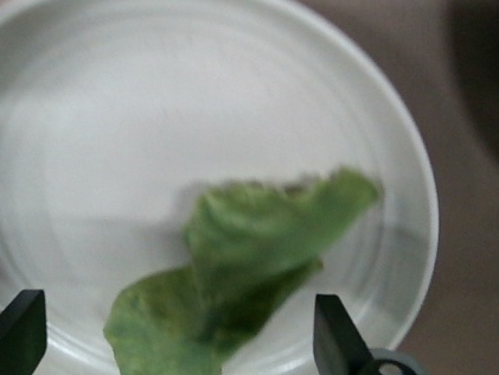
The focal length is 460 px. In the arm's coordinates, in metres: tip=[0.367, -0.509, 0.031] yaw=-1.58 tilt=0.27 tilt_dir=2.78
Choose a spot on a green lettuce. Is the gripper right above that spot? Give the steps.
Green lettuce: pixel (236, 281)
Spot straight below the gripper: (186, 291)
Error right in the picture ≈ 0.020 m
Error up in the picture ≈ 0.007 m
Picture right, in the arm's axes = (cos(yaw), sin(yaw)) = (cos(-1.58), sin(-1.58)) = (-0.009, -1.000)
Picture up, in the arm's axes = (-sin(yaw), cos(yaw)) = (1.000, -0.009)
Move = error right * picture right + error up * picture up = 0.020 * (-0.009, -1.000) + 0.007 * (1.000, -0.009) = (0.007, -0.020) m
Goal = tip + move = (0.367, -0.509) + (0.007, -0.020) = (0.374, -0.529) m
Length of the move = sqrt(0.007^2 + (-0.020)^2) = 0.021 m
Lined up (within 0.02 m)? 0.021 >= 0.02, so no
